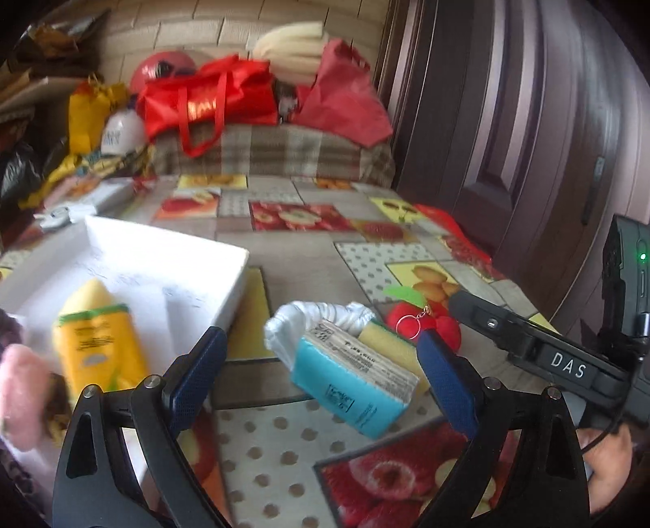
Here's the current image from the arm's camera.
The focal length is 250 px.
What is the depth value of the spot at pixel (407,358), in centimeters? 14.3
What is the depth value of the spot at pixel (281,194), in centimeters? 48.9
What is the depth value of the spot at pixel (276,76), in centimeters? 63.1
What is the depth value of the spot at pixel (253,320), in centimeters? 20.4
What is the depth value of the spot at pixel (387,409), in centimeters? 11.4
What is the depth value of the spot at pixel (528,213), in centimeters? 47.9
